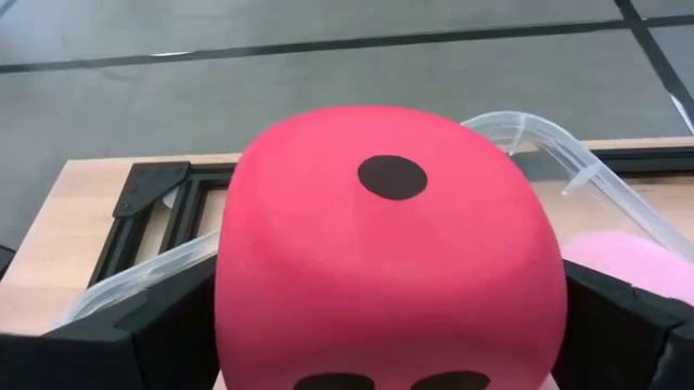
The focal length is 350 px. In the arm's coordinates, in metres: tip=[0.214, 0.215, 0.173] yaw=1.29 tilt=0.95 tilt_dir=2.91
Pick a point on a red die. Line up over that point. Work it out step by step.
Red die: pixel (390, 249)
Where the gripper would land: (381, 259)
Offset right in the image ≈ 0.001 m
Offset up in the image ≈ -0.014 m (as if seen from straight overhead; perspective puts the point's pixel above the landing spot)
Image right, in the arm's axes = (cos(yaw), sin(yaw)) = (cos(1.29), sin(1.29)) = (0.277, 0.961)
Image up, in the arm's axes = (-sin(yaw), cos(yaw)) = (-0.961, 0.277)
Move = offset right × image right + offset up × image up = 0.001 × (0.277, 0.961) + (-0.014) × (-0.961, 0.277) = (0.014, -0.003) m
Goal = tip + move = (0.214, 0.215) + (0.014, -0.003) = (0.228, 0.212) m
Length of the move = √(0.014² + (-0.003)²) = 0.014 m
Already lined up (within 0.02 m)? 0.014 < 0.02, so yes
